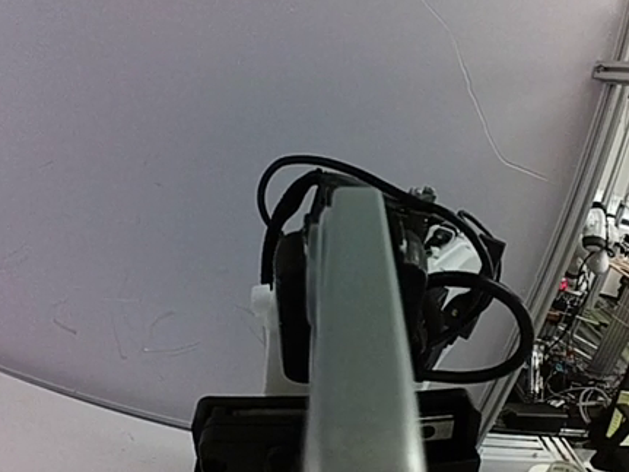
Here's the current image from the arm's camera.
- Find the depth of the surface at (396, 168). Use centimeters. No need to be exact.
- The camera is 70 cm from the surface at (396, 168).
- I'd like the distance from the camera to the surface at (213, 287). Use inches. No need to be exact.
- Somewhere near 29 in.
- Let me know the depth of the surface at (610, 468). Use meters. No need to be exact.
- Maybe 1.51 m.
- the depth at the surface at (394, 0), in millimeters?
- The camera is 628 mm from the surface at (394, 0).
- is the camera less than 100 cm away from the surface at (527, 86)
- Yep.
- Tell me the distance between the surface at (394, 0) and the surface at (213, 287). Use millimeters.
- Looks like 493 mm.
